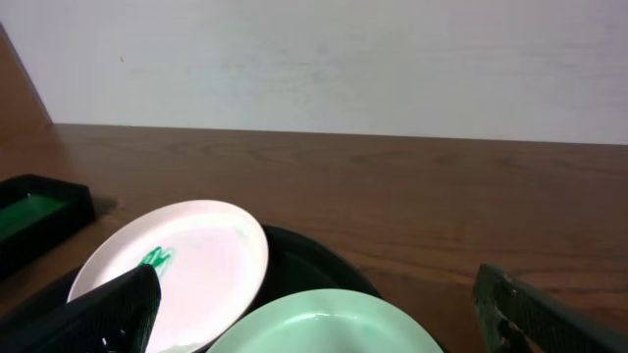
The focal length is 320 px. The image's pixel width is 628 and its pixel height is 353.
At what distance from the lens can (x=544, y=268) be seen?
0.295 meters

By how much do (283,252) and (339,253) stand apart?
0.199ft

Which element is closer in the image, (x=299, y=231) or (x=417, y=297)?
(x=417, y=297)

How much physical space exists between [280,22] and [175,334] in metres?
0.495

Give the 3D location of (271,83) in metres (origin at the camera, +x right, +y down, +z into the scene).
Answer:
(-0.077, -0.177, 0.615)

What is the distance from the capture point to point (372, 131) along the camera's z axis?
0.596 m

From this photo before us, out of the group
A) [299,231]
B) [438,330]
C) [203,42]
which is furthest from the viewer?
[203,42]

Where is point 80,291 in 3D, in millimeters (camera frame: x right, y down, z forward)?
(-212, 107, 290)

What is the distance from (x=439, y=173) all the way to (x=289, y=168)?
228 millimetres

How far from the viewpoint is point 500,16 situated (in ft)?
1.460

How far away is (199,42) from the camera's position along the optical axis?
24.43 inches

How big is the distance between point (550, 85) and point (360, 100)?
287 millimetres

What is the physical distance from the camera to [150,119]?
0.769 metres

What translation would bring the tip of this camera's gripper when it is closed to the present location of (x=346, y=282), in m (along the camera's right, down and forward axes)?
(0.033, 0.064, 0.199)

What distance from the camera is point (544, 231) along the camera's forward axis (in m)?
0.334

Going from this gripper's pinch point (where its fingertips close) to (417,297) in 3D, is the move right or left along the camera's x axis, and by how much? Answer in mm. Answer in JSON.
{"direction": "right", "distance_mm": 95}

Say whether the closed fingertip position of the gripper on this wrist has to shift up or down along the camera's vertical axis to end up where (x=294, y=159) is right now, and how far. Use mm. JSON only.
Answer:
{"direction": "up", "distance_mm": 62}

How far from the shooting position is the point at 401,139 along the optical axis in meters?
0.566

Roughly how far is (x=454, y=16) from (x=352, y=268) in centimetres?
39.9

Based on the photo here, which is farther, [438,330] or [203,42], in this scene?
[203,42]

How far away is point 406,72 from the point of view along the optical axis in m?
0.523

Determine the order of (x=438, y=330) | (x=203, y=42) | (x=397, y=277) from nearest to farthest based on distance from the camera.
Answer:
(x=438, y=330) < (x=397, y=277) < (x=203, y=42)

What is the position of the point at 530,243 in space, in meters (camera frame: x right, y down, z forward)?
(0.224, 0.070, 0.323)

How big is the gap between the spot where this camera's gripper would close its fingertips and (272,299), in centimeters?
21.9

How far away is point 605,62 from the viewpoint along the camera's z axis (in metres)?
0.433

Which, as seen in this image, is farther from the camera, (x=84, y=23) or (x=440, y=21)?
(x=84, y=23)

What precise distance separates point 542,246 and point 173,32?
69.2 cm
